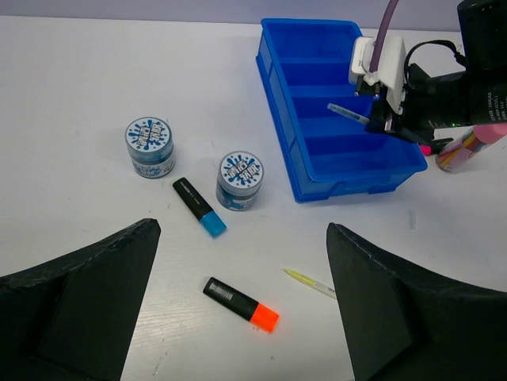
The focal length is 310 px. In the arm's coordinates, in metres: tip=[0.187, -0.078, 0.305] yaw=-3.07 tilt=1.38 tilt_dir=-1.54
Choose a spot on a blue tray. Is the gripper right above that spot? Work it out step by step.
Blue tray: pixel (333, 159)
Where the gripper would land: (207, 312)
Offset right in the image ≈ 0.200 m
Offset up in the image ≈ 0.258 m
Image right, in the arm's axes = (cos(yaw), sin(yaw)) = (cos(-3.07), sin(-3.07)) = (-0.997, -0.072)
Image up, in the arm's axes = (-sin(yaw), cos(yaw)) = (0.072, -0.997)
Move = offset right × image right + offset up × image up = 0.200 × (-0.997, -0.072) + 0.258 × (0.072, -0.997) = (-0.181, -0.272) m
Target = tip + move = (0.187, -0.078) + (-0.181, -0.272) = (0.006, -0.350) m
Length of the move = √((-0.181)² + (-0.272)²) = 0.327 m
Lined up (within 0.02 m)? 0.327 ≥ 0.02, so no
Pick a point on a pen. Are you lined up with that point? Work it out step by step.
Pen: pixel (306, 281)
Where the gripper would land: (207, 312)
Offset right in the image ≈ 0.139 m
Offset up in the image ≈ 0.045 m
Image right, in the arm's axes = (cos(yaw), sin(yaw)) = (cos(-3.07), sin(-3.07)) = (-0.997, -0.072)
Image up, in the arm's axes = (-sin(yaw), cos(yaw)) = (0.072, -0.997)
Move = offset right × image right + offset up × image up = 0.139 × (-0.997, -0.072) + 0.045 × (0.072, -0.997) = (-0.135, -0.055) m
Target = tip + move = (0.187, -0.078) + (-0.135, -0.055) = (0.052, -0.133) m
Length of the move = √((-0.135)² + (-0.055)²) = 0.146 m
Lined up (within 0.02 m)? 0.146 ≥ 0.02, so no
